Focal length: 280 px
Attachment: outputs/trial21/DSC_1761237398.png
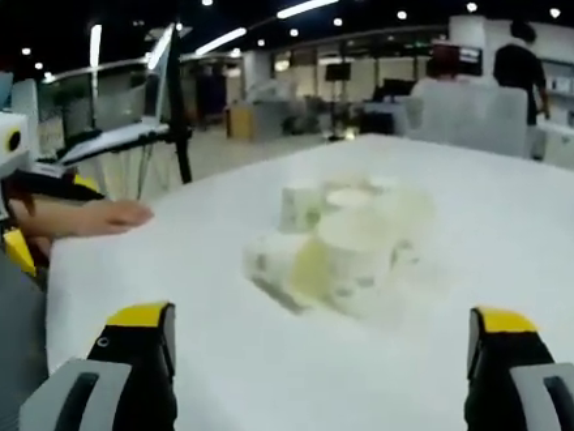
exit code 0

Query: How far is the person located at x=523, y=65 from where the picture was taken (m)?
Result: The person located at x=523, y=65 sits about 1.203 m away.
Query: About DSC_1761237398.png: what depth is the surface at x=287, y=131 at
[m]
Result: 5.472 m or so.
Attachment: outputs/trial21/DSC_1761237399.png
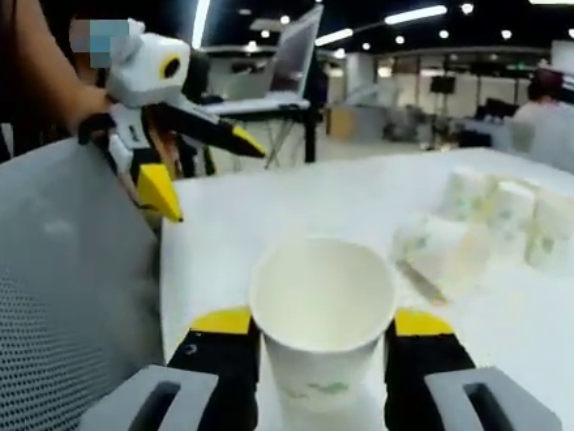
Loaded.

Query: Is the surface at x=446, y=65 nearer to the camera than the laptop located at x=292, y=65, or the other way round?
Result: The laptop located at x=292, y=65, it seems.
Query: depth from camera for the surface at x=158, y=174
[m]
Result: 0.187 m or so.
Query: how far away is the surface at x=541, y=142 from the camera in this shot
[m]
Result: Its depth is about 0.716 m.
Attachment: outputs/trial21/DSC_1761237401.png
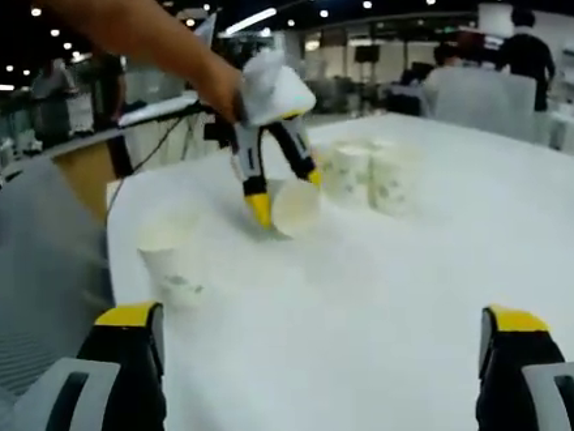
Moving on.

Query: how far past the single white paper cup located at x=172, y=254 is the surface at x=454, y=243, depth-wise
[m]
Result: 0.082 m, approximately.
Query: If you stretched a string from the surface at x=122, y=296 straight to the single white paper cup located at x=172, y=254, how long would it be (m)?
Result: The distance is about 0.121 m.
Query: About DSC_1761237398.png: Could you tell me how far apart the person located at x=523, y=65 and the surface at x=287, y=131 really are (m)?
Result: It comes to 4.641 m.
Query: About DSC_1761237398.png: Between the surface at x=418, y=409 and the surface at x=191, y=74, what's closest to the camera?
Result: The surface at x=418, y=409, I think.
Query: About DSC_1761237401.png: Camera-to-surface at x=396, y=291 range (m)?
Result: Close to 0.252 m.
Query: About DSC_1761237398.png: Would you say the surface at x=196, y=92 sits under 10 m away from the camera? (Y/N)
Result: Y.
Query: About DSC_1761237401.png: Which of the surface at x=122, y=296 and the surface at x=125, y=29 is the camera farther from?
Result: That would be the surface at x=122, y=296.
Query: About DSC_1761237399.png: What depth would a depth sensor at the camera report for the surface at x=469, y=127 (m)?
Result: Roughly 3.621 m from the viewpoint.
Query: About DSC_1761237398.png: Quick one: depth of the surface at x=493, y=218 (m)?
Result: Maybe 0.372 m.
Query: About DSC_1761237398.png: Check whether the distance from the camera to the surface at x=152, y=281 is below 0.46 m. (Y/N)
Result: Y.
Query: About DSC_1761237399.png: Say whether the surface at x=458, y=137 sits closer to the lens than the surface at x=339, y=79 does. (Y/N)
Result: Y.
